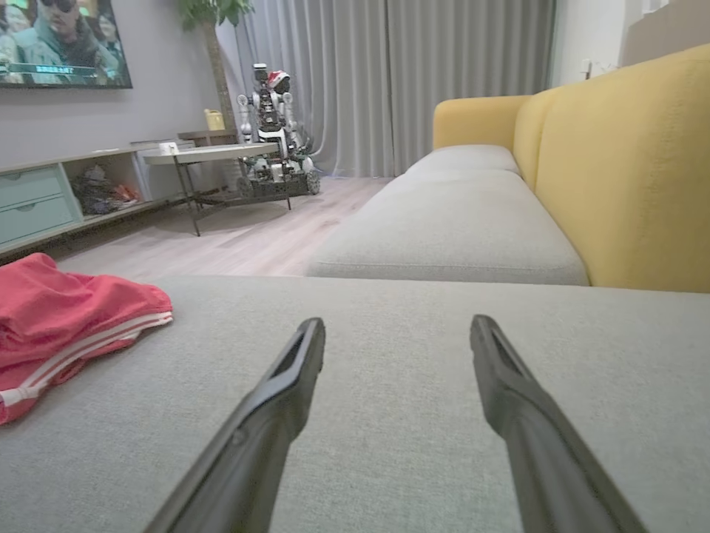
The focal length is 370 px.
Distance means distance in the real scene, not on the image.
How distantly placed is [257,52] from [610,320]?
398.8 centimetres

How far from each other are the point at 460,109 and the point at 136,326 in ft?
8.116

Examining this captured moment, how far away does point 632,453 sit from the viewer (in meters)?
0.219

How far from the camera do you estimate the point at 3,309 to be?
0.342 meters

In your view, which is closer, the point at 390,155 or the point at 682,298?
the point at 682,298

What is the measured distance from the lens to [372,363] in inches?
13.05

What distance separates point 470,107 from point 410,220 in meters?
1.950

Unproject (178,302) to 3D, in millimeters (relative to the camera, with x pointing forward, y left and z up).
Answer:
(510, 232, -48)

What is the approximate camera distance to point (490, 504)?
20.5 cm

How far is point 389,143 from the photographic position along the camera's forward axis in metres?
3.442

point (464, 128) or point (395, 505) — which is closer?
point (395, 505)

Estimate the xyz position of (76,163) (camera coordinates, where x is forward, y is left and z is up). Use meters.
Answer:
(2.280, 1.641, 0.610)

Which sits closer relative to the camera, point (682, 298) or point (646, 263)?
point (682, 298)

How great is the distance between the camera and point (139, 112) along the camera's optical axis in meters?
2.644

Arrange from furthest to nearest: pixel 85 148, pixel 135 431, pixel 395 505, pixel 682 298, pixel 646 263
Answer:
pixel 85 148
pixel 646 263
pixel 682 298
pixel 135 431
pixel 395 505

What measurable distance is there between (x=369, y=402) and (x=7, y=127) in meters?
2.611

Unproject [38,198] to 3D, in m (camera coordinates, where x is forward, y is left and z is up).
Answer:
(1.893, 1.545, 0.336)

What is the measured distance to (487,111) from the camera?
2.324 meters

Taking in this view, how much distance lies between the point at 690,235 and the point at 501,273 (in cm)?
27.1

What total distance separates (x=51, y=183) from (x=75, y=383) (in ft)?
6.827

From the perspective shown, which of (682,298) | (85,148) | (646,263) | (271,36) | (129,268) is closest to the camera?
(682,298)

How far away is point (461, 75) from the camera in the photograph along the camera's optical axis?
304.9cm

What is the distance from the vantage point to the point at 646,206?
0.481 m
